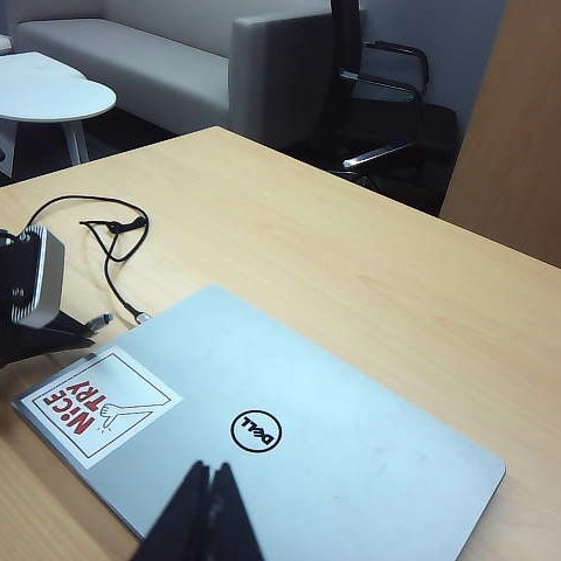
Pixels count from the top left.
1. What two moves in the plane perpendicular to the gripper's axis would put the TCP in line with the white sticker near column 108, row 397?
123 mm to the left / 226 mm down
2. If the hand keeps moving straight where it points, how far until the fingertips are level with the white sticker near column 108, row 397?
253 mm
